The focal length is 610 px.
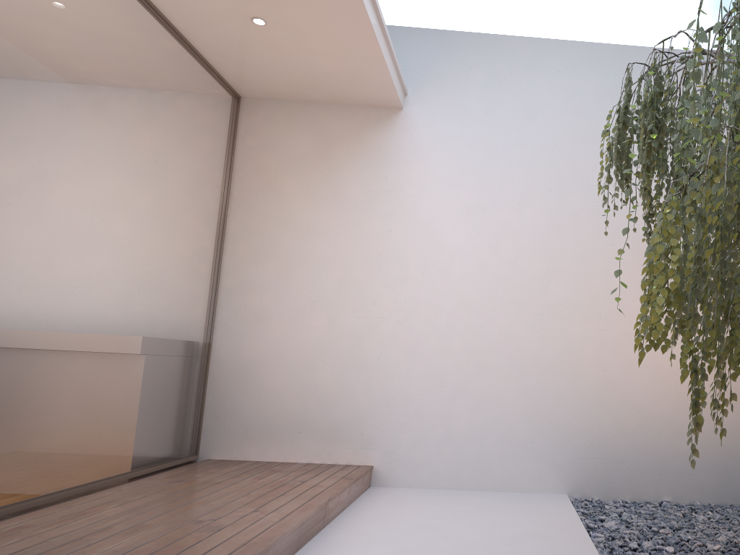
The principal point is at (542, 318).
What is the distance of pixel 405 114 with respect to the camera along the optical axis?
14.0 ft

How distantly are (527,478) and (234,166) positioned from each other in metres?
2.95

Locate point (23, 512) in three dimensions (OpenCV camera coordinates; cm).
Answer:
(-216, 81, 255)

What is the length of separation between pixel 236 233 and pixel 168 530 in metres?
2.35

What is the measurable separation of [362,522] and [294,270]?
1.87m

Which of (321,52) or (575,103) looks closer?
(321,52)

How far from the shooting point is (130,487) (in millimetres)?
3028

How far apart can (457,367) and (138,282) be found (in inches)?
74.6

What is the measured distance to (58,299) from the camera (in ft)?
8.67

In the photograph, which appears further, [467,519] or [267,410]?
[267,410]

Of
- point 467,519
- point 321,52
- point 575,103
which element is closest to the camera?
point 467,519

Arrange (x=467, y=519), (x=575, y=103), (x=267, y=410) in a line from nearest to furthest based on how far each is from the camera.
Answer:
(x=467, y=519) < (x=267, y=410) < (x=575, y=103)

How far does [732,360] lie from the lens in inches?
60.1

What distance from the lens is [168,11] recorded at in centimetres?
320

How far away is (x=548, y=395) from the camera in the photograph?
4157mm

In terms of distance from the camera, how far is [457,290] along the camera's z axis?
13.7 ft

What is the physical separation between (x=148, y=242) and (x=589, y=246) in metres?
2.64

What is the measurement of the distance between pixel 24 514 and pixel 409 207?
8.54 ft

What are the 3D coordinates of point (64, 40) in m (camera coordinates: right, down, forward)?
(-2.03, -1.18, 2.56)

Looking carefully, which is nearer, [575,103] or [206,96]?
[206,96]

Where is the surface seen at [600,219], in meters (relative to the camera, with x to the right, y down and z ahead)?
(0.40, -0.70, 4.28)

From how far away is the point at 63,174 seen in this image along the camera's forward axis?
2.62m

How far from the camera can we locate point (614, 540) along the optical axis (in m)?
3.16
